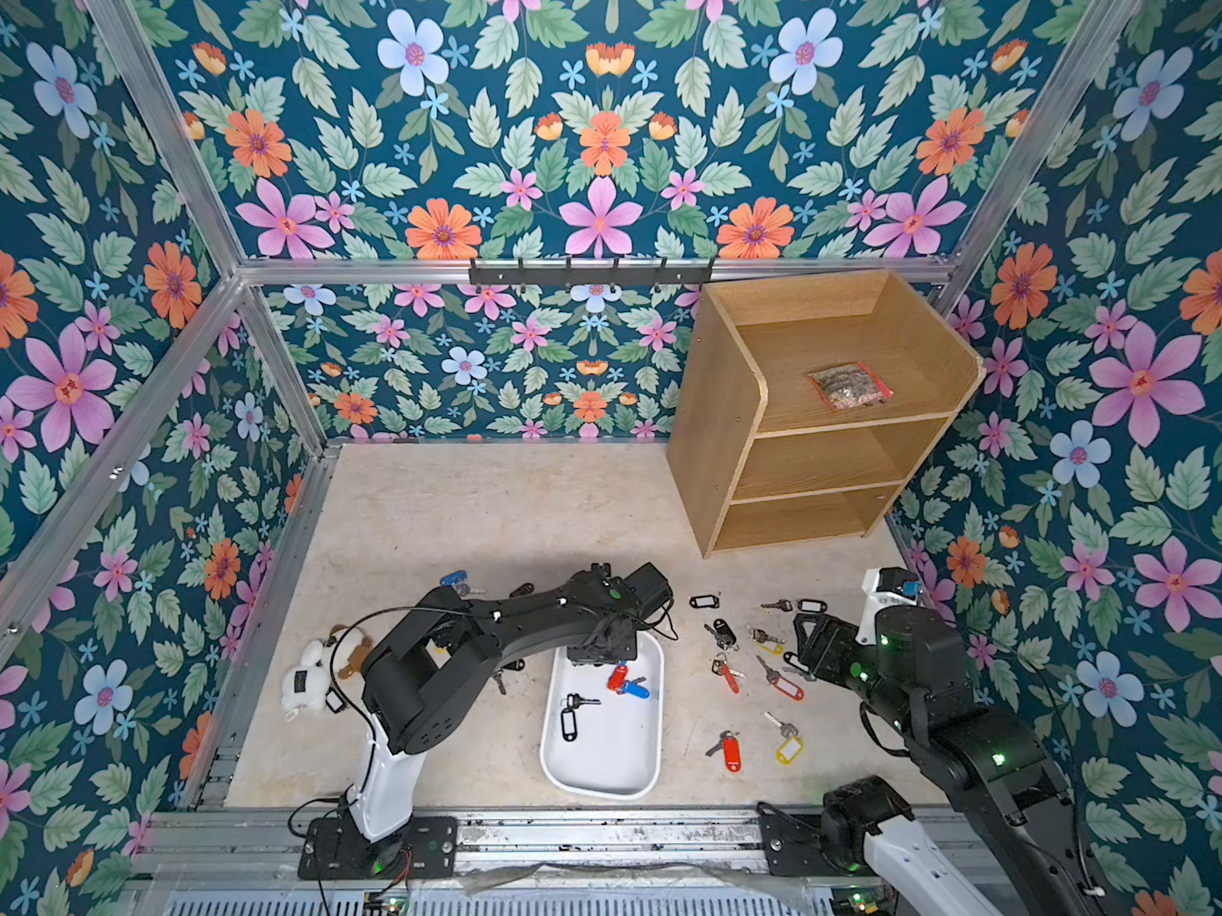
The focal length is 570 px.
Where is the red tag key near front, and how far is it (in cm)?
(728, 738), 84.3 cm
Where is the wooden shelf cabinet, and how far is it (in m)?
(754, 451), 0.823 m
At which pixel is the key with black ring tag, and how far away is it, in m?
(724, 638), 0.938 m
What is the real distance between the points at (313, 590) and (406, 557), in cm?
16.6
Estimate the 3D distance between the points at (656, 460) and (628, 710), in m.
0.535
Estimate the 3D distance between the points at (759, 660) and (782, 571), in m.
0.187
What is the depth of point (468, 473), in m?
1.175
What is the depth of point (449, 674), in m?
0.491
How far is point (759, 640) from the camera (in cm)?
93.6
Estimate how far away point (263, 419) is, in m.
1.075
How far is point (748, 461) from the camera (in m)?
0.839
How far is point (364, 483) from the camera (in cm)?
116.5
